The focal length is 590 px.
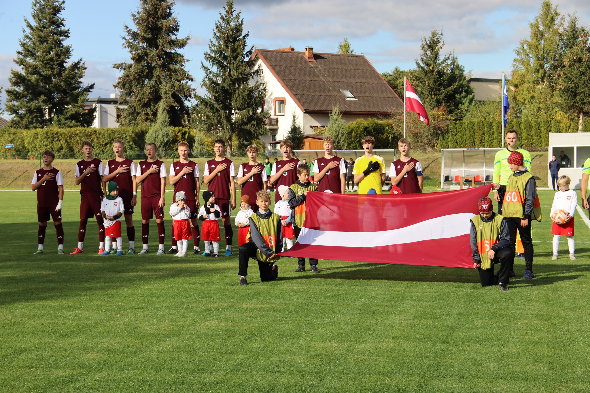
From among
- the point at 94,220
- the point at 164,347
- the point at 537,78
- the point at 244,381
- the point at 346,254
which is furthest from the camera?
the point at 537,78

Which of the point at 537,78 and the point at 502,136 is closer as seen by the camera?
the point at 502,136

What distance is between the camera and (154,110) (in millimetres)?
52438

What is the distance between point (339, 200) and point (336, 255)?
3.09 feet

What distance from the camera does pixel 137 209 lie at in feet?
71.4

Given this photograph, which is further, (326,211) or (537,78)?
(537,78)

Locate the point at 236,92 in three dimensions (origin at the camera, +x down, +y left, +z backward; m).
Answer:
(-8.51, 4.76, -48.09)

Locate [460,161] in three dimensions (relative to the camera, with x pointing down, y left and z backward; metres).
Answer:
(-2.23, -10.66, -37.75)

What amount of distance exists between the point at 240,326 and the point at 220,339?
47cm

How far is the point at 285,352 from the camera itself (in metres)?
5.20

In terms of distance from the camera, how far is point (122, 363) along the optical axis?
4.94 metres

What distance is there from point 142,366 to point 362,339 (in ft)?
6.71

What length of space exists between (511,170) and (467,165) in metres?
29.7

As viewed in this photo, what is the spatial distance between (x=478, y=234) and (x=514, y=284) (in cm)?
102

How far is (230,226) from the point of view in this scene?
1077 cm

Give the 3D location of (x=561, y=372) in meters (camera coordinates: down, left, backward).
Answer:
(1.41, -2.13, -4.69)

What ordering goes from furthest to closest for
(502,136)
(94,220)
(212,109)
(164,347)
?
(212,109) → (502,136) → (94,220) → (164,347)

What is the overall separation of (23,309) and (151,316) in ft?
5.18

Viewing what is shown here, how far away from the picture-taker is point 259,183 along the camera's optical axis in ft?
34.7

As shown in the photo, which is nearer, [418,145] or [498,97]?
[418,145]

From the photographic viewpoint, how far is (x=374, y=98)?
5919cm

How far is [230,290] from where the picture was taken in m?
7.84

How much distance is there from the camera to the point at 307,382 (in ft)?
14.8
